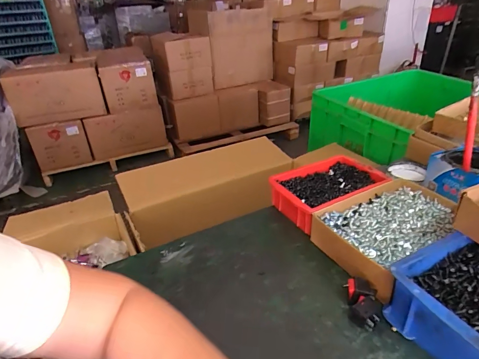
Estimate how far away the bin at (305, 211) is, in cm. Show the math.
Edges: (268, 181), (390, 179)
Real size ≈ 23.6 cm
Size in the image = √((390 − 268)² + (181 − 179)²) = 122 px
Focal length ≈ 320 px
Distance = focal length × real size ÷ size in the image = 320 × 23.6 ÷ 122 = 61.9 cm
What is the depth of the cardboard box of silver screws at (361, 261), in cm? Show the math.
Edges: (416, 183), (349, 274)
Real size ≈ 18.1 cm
Size in the image = √((416 − 349)² + (274 − 183)²) = 113 px
Distance = focal length × real size ÷ size in the image = 320 × 18.1 ÷ 113 = 51.3 cm
